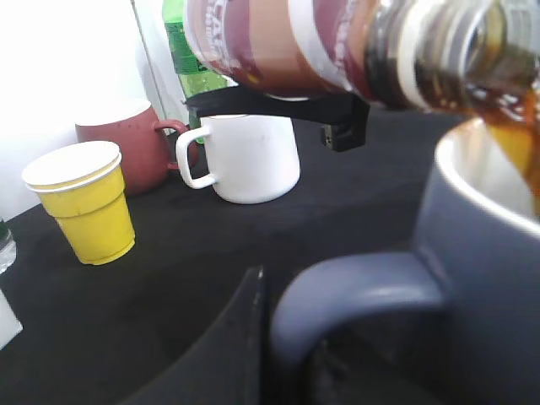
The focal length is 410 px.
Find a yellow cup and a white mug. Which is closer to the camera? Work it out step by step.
Yellow cup: at (89, 198), depth ≈ 30.8 cm
White mug: at (249, 156), depth ≈ 35.4 cm
Depths: 30.8 < 35.4
Answer: yellow cup
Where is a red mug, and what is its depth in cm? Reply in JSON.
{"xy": [126, 139], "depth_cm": 41.0}
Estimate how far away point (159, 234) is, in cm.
35.8
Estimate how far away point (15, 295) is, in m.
0.32
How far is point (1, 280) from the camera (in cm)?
33.7
